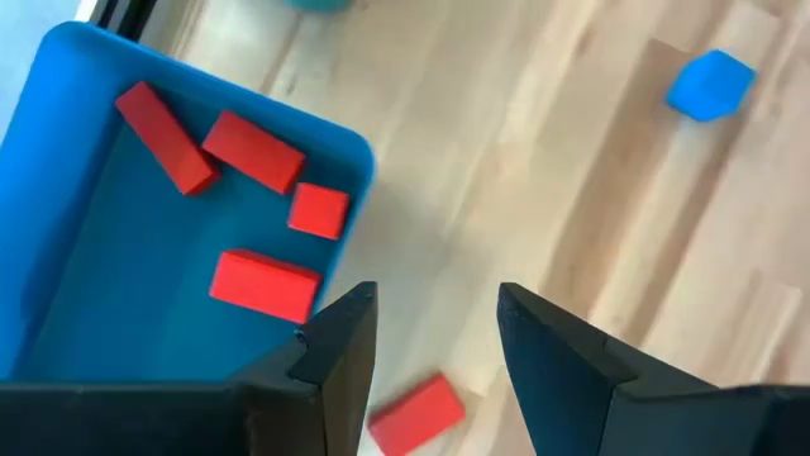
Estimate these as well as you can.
1. A crop window starts centred on the image; to bring it closer to the blue block located at <713, 84>, should it slide right or left? Answer in JSON.
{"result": "right"}
2. If the blue block located at <713, 84> were pushed toward the left edge of the photo, would it get horizontally farther from the red block located at <193, 172>? Answer in JSON.
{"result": "no"}
